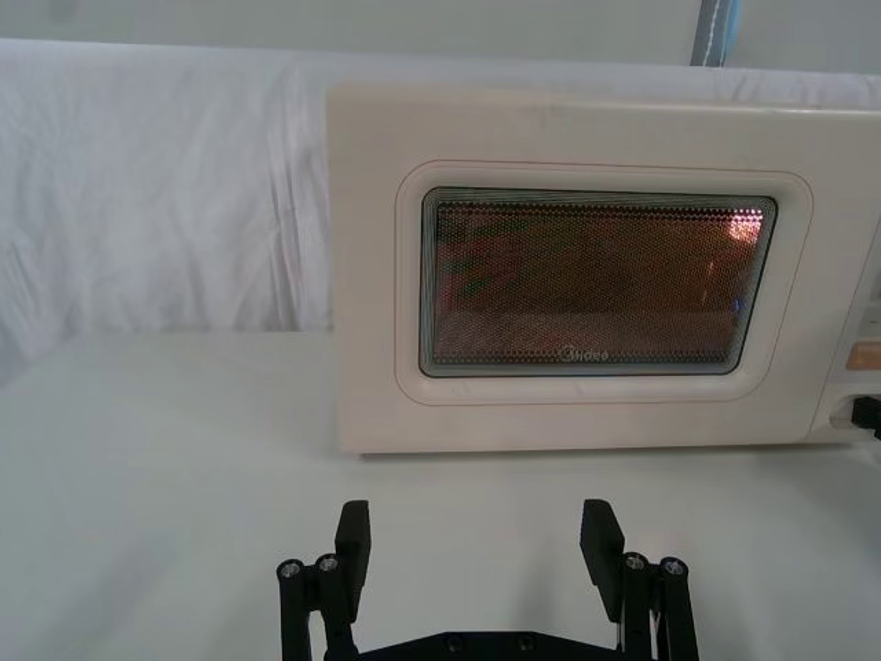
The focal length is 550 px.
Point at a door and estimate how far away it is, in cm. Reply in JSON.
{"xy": [592, 295], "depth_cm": 35.4}
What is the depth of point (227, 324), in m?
0.671
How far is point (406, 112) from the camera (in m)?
0.291
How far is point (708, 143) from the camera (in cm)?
31.7
